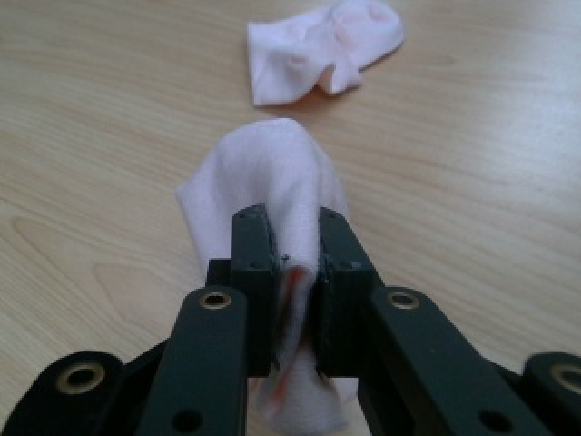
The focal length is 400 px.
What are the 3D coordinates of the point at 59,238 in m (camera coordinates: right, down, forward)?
(-0.113, 0.010, 0.182)

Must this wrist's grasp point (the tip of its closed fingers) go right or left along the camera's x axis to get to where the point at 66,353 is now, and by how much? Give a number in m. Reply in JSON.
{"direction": "left", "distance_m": 0.087}

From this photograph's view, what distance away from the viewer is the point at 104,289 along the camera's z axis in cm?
16.5

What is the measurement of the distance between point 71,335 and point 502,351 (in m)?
0.165

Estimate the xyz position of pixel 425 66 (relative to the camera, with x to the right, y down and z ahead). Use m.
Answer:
(0.084, -0.095, 0.255)

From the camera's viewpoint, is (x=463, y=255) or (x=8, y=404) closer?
(x=8, y=404)

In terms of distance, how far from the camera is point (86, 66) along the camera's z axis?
27.5 centimetres

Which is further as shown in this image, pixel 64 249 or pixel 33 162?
pixel 33 162

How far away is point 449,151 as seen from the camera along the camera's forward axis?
0.686 ft

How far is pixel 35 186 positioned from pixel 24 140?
4.5 cm

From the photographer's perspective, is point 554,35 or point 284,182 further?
point 554,35

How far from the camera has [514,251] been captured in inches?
6.81

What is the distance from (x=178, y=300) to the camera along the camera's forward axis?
6.36 inches

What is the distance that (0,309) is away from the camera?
0.159 m

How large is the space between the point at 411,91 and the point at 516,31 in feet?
0.319

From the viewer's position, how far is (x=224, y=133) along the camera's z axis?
0.224m

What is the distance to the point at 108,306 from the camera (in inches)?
6.31

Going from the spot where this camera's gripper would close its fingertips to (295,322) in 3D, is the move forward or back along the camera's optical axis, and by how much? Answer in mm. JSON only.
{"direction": "back", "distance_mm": 27}

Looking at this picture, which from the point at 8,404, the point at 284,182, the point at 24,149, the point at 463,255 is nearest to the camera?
the point at 284,182

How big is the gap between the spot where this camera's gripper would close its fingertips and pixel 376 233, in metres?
0.078

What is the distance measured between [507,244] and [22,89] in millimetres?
310

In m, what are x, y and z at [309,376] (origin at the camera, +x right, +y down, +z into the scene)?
(0.004, 0.035, 0.088)

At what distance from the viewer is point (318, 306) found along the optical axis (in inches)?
3.30

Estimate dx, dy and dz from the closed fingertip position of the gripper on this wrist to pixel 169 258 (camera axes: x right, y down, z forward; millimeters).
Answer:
(-53, 10, 61)

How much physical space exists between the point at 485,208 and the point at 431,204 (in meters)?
0.024

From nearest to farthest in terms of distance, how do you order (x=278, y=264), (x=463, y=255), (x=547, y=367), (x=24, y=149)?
(x=547, y=367)
(x=278, y=264)
(x=463, y=255)
(x=24, y=149)

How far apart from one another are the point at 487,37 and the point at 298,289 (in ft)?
0.864
